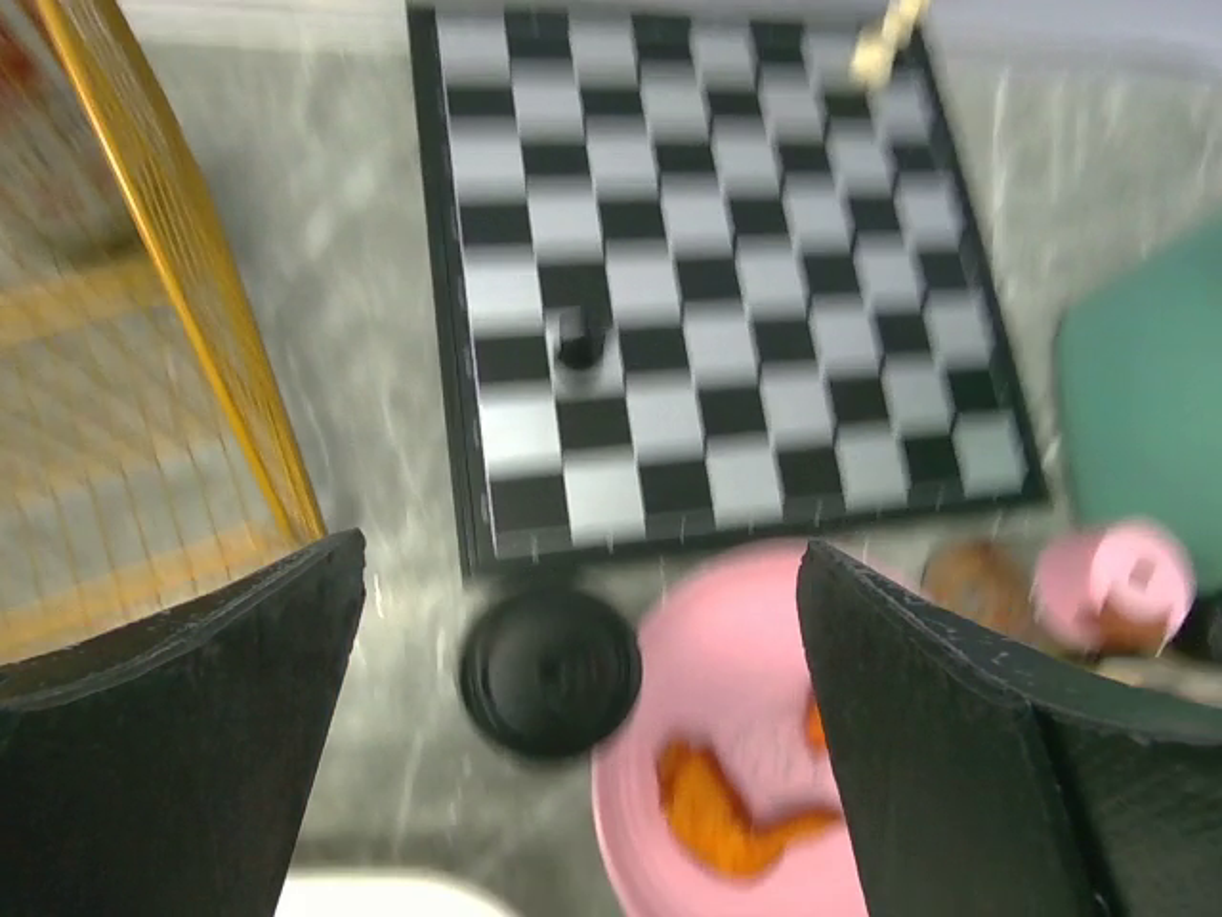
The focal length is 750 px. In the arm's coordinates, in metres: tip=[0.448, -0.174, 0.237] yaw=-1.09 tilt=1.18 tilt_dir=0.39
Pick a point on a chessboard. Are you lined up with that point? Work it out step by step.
Chessboard: at (757, 220)
Spot straight below the gripper: (522, 603)
Gap right in the image ≈ 0.125 m
Gap up in the image ≈ 0.217 m
Image right, in the arm's axes = (cos(yaw), sin(yaw)) = (cos(-1.09), sin(-1.09)) = (0.462, -0.887)
Image up, in the arm's axes = (-sin(yaw), cos(yaw)) = (0.887, 0.462)
Move = gap right × image right + gap up × image up = 0.125 × (0.462, -0.887) + 0.217 × (0.887, 0.462) = (0.250, -0.011) m
Goal = tip + move = (0.448, -0.174) + (0.250, -0.011) = (0.698, -0.185) m
Distance to move = √(0.250² + (-0.011)²) = 0.250 m
Lined up (within 0.02 m)? 0.250 ≥ 0.02, so no
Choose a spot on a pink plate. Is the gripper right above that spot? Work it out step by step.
Pink plate: at (728, 679)
Spot straight below the gripper: (522, 603)
Gap right in the image ≈ 0.111 m
Gap up in the image ≈ -0.022 m
Image right, in the arm's axes = (cos(yaw), sin(yaw)) = (cos(-1.09), sin(-1.09)) = (0.462, -0.887)
Image up, in the arm's axes = (-sin(yaw), cos(yaw)) = (0.887, 0.462)
Move = gap right × image right + gap up × image up = 0.111 × (0.462, -0.887) + (-0.022) × (0.887, 0.462) = (0.032, -0.109) m
Goal = tip + move = (0.448, -0.174) + (0.032, -0.109) = (0.480, -0.283) m
Distance to move = √(0.032² + (-0.109)²) = 0.114 m
Lined up (within 0.02 m)? 0.114 ≥ 0.02, so no
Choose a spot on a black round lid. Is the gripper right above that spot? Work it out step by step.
Black round lid: at (548, 677)
Spot straight below the gripper: (522, 603)
Gap right in the image ≈ 0.009 m
Gap up in the image ≈ -0.023 m
Image right, in the arm's axes = (cos(yaw), sin(yaw)) = (cos(-1.09), sin(-1.09)) = (0.462, -0.887)
Image up, in the arm's axes = (-sin(yaw), cos(yaw)) = (0.887, 0.462)
Move = gap right × image right + gap up × image up = 0.009 × (0.462, -0.887) + (-0.023) × (0.887, 0.462) = (-0.016, -0.019) m
Goal = tip + move = (0.448, -0.174) + (-0.016, -0.019) = (0.432, -0.193) m
Distance to move = √((-0.016)² + (-0.019)²) = 0.025 m
Lined up (within 0.02 m)? 0.025 ≥ 0.02, so no
